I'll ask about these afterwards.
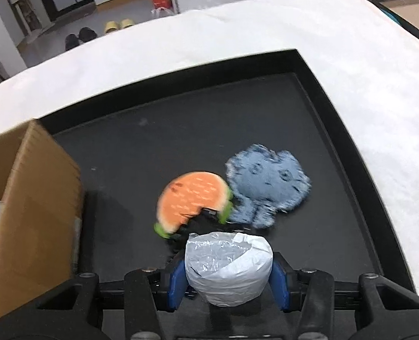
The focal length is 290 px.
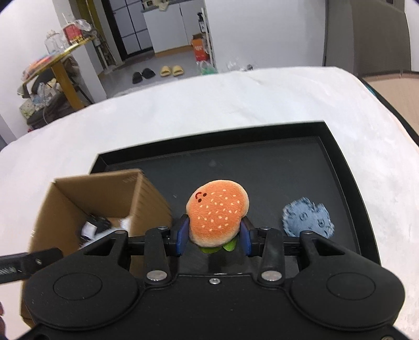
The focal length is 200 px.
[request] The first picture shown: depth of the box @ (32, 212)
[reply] around 0.162 m
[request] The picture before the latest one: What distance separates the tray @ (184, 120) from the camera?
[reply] around 0.293 m
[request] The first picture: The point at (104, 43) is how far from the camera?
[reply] around 0.522 m
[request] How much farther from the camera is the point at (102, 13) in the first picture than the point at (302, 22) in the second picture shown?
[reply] 1.128 m
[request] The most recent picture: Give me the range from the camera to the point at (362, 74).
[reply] around 0.416 m
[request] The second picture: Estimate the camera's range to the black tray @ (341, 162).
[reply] around 0.229 m
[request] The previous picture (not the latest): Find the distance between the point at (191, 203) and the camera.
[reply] around 0.197 m
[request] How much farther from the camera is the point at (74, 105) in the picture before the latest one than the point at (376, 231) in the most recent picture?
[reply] 0.136 m
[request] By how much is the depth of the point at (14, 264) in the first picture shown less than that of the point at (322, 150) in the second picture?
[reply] 0.138 m
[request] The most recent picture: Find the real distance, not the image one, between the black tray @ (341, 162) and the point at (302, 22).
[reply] around 1.388 m
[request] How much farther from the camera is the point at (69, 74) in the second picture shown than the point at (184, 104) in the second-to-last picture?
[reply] 0.722 m
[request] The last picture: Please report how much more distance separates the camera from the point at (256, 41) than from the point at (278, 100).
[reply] around 0.751 m
